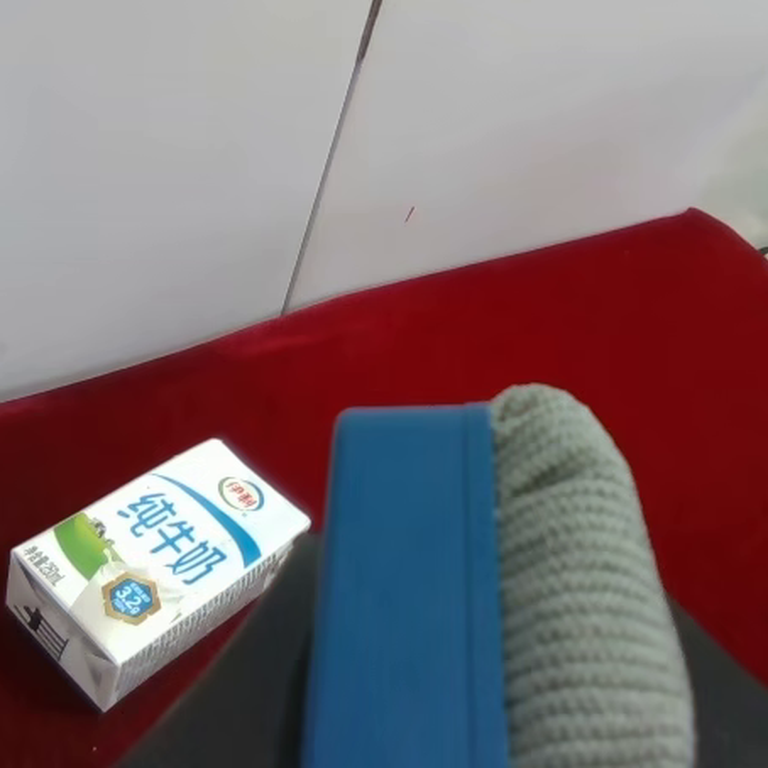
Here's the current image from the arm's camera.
Q: How broad is the white printed milk carton at (120, 586)? Answer in millimetres. Tell me briefly.
A: To grasp the white printed milk carton at (120, 586), the gripper must open about 69 millimetres.
Q: Longest side of the white printed milk carton at (120, 586) — how long? Answer in millimetres. Tell me briefly.
A: The estimate for the length of the white printed milk carton at (120, 586) is 110 millimetres.
Q: What's the z-distance of the white printed milk carton at (120, 586) from the camera? Answer in millimetres. Tell me briefly.
A: The camera sees the white printed milk carton at (120, 586) at a depth of 400 millimetres.
